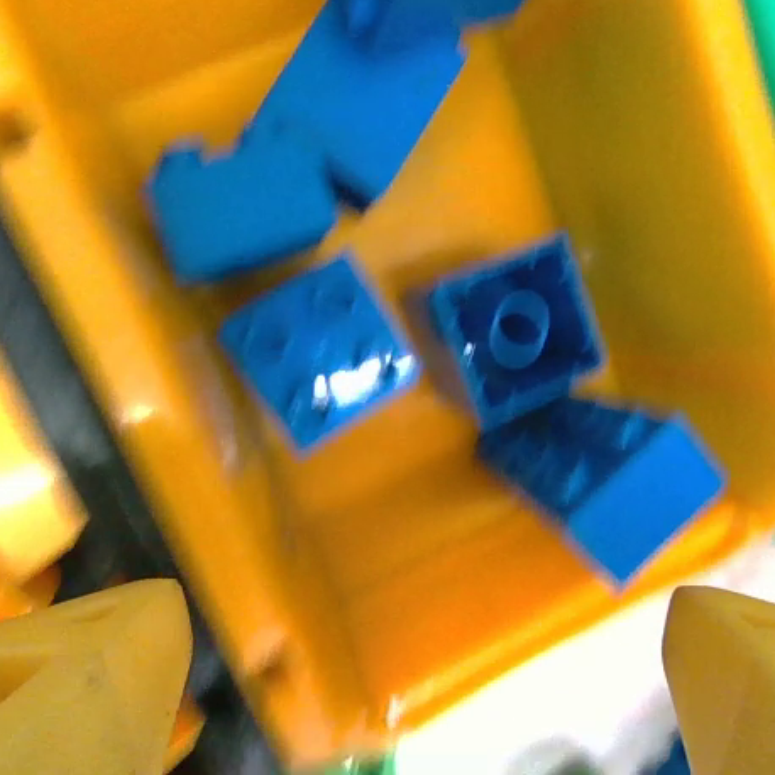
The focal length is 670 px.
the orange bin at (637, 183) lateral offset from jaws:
Right: 4.6 centimeters.
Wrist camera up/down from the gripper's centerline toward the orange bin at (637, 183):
Up.
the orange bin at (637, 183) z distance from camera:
14.5 centimeters.
